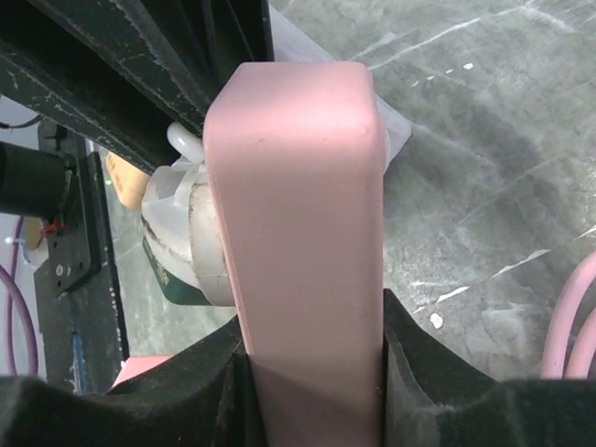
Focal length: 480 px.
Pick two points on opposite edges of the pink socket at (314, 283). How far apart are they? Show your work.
Physical size ~ 2.6 cm
Edges: (230, 283), (381, 283)
Size in the image = 381 - 230 = 151 px
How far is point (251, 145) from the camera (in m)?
0.070
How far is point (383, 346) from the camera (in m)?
0.104
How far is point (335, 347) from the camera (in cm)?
9.1
